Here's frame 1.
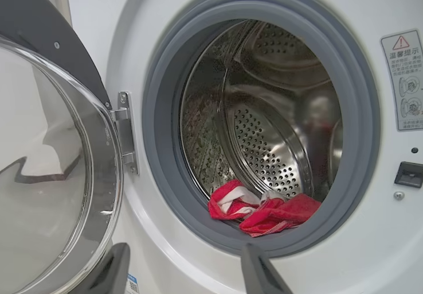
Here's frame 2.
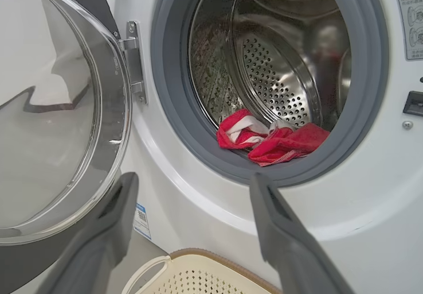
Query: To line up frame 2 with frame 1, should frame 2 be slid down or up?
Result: down
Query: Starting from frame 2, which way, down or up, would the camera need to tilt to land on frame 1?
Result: up
